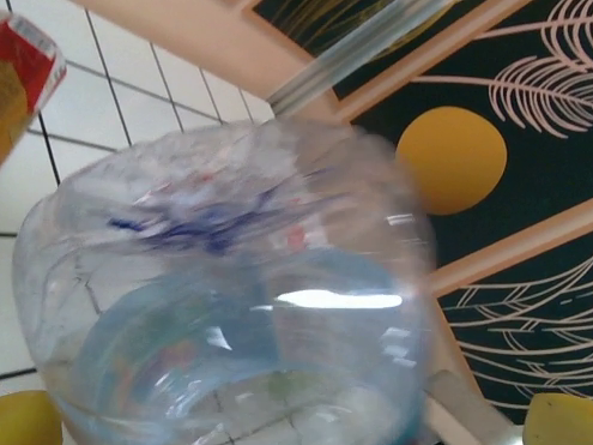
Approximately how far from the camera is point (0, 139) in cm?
30.0

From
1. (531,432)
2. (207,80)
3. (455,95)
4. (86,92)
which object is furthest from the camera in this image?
(455,95)

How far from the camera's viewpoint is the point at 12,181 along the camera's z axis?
361 mm

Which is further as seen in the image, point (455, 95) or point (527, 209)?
point (455, 95)

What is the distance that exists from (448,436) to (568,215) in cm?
65.2

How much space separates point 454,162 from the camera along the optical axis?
0.788 metres

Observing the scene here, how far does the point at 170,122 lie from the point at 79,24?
143mm

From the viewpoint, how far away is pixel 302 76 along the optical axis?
2.906 ft

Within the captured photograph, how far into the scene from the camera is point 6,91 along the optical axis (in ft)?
1.028

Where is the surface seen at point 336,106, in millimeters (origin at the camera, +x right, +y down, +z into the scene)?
(73, -215, 892)

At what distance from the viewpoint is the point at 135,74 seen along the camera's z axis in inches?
22.57

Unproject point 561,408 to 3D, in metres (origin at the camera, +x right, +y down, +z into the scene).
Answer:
(0.047, 0.033, 0.083)

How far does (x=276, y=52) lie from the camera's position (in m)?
0.796

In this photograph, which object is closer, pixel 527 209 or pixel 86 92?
pixel 86 92

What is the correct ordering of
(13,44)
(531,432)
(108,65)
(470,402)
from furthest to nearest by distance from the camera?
(108,65) → (13,44) → (470,402) → (531,432)

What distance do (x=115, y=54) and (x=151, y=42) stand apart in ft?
0.322

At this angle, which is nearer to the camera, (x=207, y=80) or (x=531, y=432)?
(x=531, y=432)

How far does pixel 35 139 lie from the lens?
39.8 centimetres

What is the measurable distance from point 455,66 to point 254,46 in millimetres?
332

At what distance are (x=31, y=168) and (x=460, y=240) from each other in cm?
62.8

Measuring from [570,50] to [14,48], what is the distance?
2.395 feet

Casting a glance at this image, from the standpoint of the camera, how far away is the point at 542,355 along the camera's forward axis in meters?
0.709

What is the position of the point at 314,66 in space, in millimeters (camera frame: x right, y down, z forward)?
(32, -283, 876)
